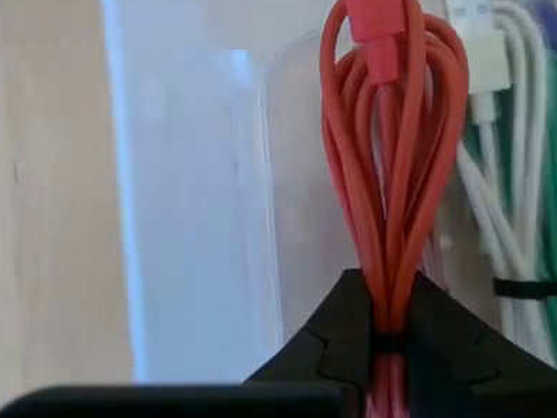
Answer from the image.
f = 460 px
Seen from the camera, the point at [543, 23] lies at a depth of 119 mm.
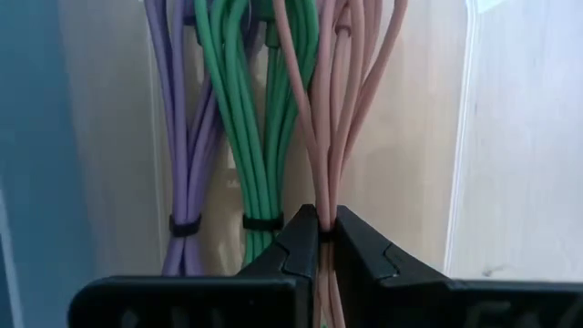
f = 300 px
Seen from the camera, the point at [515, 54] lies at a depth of 106 mm.
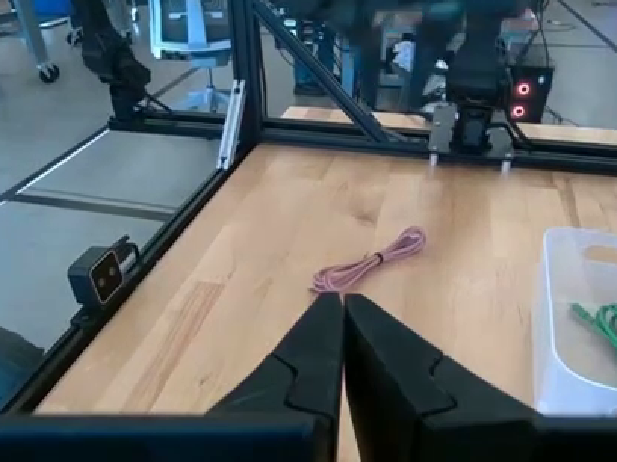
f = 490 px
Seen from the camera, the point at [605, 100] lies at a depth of 3281 mm.
